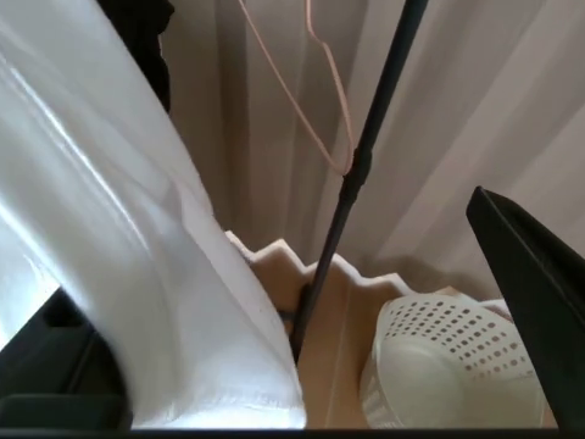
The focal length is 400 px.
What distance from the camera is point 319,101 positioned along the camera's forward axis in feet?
2.66

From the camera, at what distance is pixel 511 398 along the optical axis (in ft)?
3.18

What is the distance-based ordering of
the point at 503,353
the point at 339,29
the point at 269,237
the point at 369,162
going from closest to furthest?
the point at 369,162 → the point at 339,29 → the point at 503,353 → the point at 269,237

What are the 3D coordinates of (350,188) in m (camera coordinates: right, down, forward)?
(0.085, -0.045, 0.572)

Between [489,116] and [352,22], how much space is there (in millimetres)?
326

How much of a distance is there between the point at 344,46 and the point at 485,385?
95.2 cm

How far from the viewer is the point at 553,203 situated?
873mm

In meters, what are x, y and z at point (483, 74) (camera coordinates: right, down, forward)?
(0.341, -0.257, 0.696)

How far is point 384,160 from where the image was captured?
935 millimetres

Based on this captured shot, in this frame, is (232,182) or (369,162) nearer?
(369,162)

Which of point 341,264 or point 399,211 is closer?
point 399,211

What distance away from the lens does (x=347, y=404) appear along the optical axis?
3.805ft

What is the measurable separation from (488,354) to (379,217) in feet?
1.55

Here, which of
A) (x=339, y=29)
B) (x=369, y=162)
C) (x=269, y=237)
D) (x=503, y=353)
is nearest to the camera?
(x=369, y=162)

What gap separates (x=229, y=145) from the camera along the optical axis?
3.229 feet

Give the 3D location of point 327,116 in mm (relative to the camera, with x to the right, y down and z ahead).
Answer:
(74, -215, 827)

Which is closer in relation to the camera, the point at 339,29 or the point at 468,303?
the point at 339,29

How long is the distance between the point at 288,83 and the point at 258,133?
0.15 metres

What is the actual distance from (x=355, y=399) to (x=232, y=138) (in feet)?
2.72

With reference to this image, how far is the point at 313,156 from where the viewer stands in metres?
0.94

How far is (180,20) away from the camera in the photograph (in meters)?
0.74

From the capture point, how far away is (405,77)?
0.75 m

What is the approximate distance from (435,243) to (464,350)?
1.065ft
